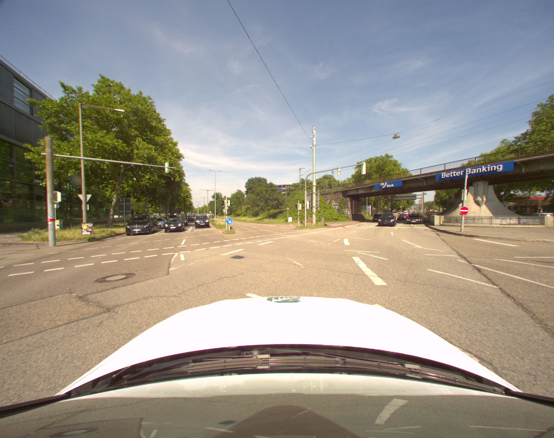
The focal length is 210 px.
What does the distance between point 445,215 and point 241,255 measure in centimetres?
2589

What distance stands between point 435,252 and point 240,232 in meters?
14.9

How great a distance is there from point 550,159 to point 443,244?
18354 millimetres

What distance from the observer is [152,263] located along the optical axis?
7.31 m

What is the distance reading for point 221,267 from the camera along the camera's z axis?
6.39 meters

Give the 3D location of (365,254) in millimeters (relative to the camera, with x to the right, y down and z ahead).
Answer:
(3211, 1389, 7858)

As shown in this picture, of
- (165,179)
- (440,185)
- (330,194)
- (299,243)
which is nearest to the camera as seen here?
(299,243)

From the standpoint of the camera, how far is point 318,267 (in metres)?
6.05

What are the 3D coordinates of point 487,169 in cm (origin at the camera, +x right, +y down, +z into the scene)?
(2082, -480, 2091)

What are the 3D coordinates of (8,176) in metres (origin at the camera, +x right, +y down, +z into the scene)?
(-37.91, -5.61, 28.85)

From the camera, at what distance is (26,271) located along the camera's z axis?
675cm

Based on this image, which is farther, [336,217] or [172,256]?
[336,217]

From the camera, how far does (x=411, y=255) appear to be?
7582 mm

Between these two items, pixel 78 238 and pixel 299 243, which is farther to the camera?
pixel 78 238

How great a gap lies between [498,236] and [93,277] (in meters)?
19.3

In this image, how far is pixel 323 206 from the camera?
44213 mm

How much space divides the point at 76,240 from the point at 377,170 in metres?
67.3

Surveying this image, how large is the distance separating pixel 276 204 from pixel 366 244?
3579 centimetres

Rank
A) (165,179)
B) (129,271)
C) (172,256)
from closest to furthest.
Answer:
1. (129,271)
2. (172,256)
3. (165,179)

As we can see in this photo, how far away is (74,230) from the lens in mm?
18515

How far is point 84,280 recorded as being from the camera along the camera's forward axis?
17.9ft

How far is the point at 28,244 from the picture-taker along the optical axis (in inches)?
498

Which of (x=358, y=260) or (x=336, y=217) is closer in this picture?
(x=358, y=260)
